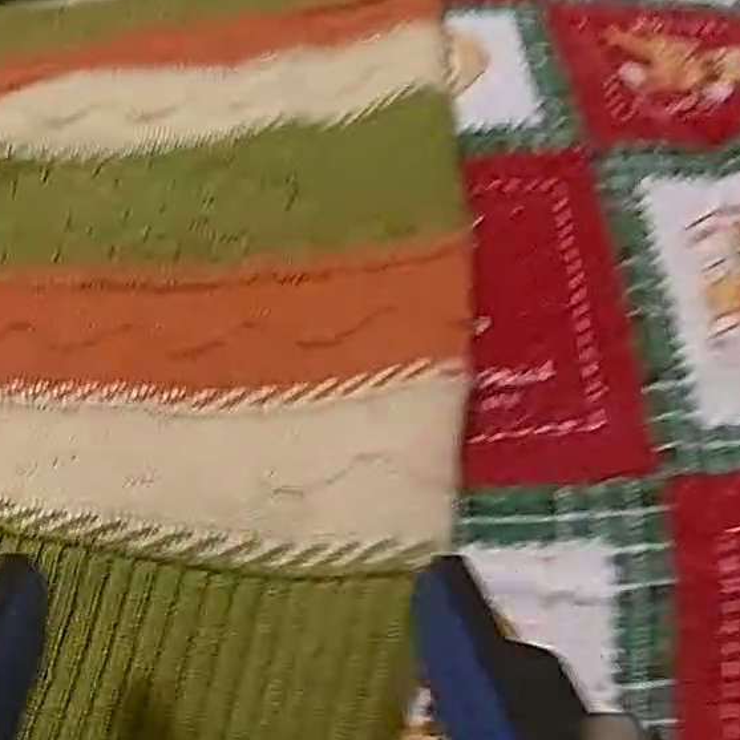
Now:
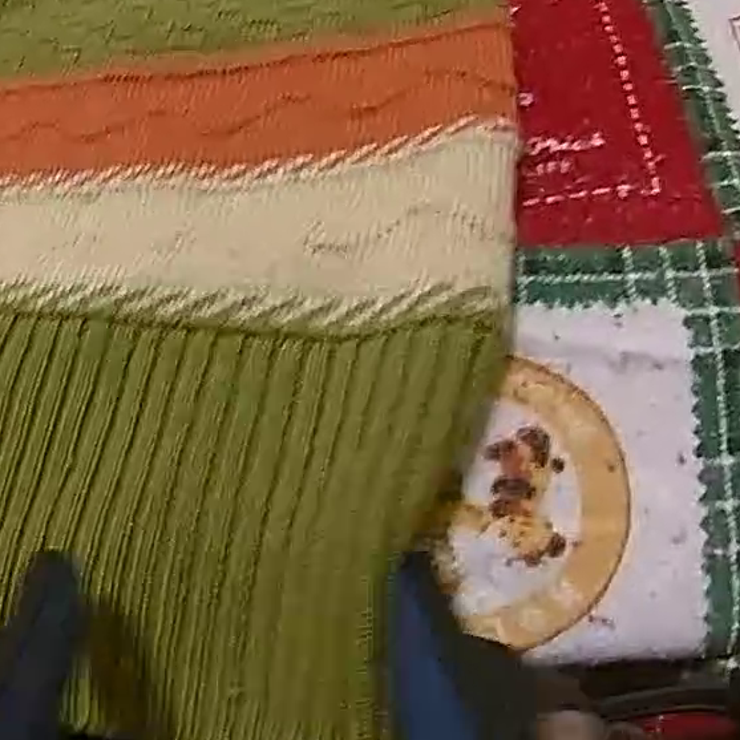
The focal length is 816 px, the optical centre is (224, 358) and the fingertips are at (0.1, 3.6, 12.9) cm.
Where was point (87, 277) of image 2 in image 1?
[66, 503]
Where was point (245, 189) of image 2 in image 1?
[211, 418]
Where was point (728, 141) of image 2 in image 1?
[670, 371]
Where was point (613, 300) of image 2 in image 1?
[546, 540]
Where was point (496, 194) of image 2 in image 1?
[443, 443]
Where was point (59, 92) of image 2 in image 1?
[39, 292]
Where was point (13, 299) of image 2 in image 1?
out of view
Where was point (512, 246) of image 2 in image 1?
[455, 492]
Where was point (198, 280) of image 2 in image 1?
[167, 516]
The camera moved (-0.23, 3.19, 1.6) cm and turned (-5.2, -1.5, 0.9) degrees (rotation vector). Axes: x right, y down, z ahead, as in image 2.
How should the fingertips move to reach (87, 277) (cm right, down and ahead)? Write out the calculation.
Same point in image 1: (66, 503)
Lens distortion: small
With the camera's turn undone = (66, 503) rotated by (5.2, 1.5, -0.9) degrees = (91, 429)
Shift in y = 429 − 277 = 152 px
Pixels from centre = 429 − 358 = 71 px
Depth = (focal length × move down − pixels from centre × move ahead) / shift = (816 × 3.19 − 71 × 1.6) / 152 = (2603.04 − 113.6) / 152 = 2489.44 / 152 = 16.4 cm
Right of the camera = (x − centre x) × depth / focal length = (87 − 224) × 16.4 / 816 = -2.8 cm
Down from the camera = (y − centre y) × depth / focal length = (277 − 358) × 16.4 / 816 = -1.6 cm
Offset = (right, down, depth) − fingertips = (-2.8, -1.6, 16.4) − (0.1, 3.6, 12.9) = (-2.9, -5.2, 3.5) cm
Between the fingers? no
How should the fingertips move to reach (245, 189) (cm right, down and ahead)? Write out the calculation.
Same point in image 1: (211, 418)
Lens distortion: small
With the camera's turn undone = (211, 418) rotated by (5.2, 1.5, -0.9) degrees = (233, 344)
Shift in y = 344 − 189 = 155 px
Pixels from centre = 344 − 358 = -14 px
Depth = (focal length × move down − pixels from centre × move ahead) / shift = (816 × 3.19 − (-14) × 1.6) / 155 = (2603.04 − (-22.4)) / 155 = 2625.44 / 155 = 16.9 cm
Right of the camera = (x − centre x) × depth / focal length = (245 − 224) × 16.9 / 816 = 0.4 cm
Down from the camera = (y − centre y) × depth / focal length = (189 − 358) × 16.9 / 816 = -3.5 cm
Offset = (right, down, depth) − fingertips = (0.4, -3.5, 16.9) − (0.1, 3.6, 12.9) = (0.3, -7.1, 4.0) cm
Between the fingers? no
